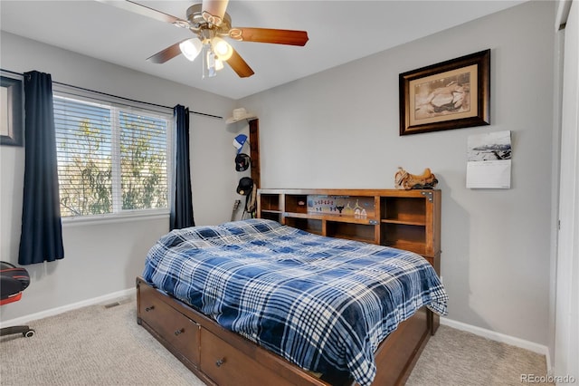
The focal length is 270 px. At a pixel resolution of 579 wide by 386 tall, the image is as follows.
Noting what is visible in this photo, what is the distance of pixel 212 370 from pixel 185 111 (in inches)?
115

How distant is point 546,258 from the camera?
2012 mm

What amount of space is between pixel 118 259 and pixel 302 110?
110 inches

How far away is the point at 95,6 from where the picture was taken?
2.07 m

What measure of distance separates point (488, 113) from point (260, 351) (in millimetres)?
2421

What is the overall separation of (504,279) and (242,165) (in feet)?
10.6

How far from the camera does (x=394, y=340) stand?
62.6 inches

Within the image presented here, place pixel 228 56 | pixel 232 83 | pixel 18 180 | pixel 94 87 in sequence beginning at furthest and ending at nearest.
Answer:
pixel 232 83
pixel 94 87
pixel 18 180
pixel 228 56

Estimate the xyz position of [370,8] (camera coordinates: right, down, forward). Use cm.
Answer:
(63, -143, 212)

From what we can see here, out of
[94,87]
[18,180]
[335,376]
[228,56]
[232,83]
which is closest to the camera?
[335,376]

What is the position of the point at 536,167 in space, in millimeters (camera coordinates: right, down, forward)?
(1846, -192, 2037)

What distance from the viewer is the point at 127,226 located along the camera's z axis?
3.12 metres

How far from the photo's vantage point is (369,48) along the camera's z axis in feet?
8.94

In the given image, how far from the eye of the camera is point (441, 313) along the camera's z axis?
6.31 ft

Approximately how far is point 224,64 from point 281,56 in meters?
0.65

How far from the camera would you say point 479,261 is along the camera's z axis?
230 cm

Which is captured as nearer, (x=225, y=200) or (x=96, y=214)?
(x=96, y=214)

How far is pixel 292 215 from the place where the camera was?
10.7 ft

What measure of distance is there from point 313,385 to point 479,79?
253cm

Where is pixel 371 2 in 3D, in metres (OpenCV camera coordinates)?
(0.62, -1.43, 2.05)

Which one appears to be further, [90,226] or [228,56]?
[90,226]

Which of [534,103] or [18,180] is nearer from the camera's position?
[534,103]

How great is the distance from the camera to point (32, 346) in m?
2.10
